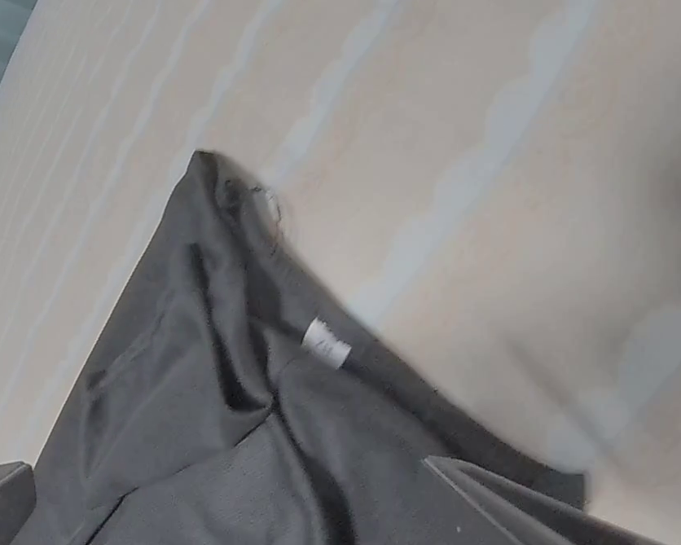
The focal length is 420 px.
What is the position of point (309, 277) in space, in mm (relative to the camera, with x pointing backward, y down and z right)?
(-167, 2, -12)

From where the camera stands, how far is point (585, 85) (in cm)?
12.3

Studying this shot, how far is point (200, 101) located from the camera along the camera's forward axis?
0.232 m

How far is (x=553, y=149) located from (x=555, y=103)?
0.016m

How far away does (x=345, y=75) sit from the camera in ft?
0.575

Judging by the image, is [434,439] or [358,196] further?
[358,196]

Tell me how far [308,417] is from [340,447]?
1.6cm

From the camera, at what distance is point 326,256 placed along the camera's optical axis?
0.167 m

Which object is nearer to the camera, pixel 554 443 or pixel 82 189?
pixel 554 443

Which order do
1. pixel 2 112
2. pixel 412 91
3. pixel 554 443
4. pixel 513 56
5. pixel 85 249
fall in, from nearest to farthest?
pixel 554 443 < pixel 513 56 < pixel 412 91 < pixel 85 249 < pixel 2 112

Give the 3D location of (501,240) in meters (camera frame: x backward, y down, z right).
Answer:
(-0.133, -0.009, 0.050)

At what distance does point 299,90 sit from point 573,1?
11.9 centimetres

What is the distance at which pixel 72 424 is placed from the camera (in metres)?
0.235

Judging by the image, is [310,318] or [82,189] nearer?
[310,318]

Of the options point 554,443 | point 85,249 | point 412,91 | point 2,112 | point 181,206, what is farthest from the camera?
point 2,112

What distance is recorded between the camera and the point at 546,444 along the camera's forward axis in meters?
0.114

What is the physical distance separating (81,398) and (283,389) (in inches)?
5.80

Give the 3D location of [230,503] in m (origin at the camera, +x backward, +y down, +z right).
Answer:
(-0.155, 0.094, -0.040)

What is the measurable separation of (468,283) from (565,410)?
0.153 feet

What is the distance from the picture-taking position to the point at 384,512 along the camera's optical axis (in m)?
0.124

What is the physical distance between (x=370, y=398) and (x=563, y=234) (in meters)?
0.076

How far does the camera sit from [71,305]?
0.290m

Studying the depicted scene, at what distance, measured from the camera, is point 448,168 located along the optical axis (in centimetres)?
14.6
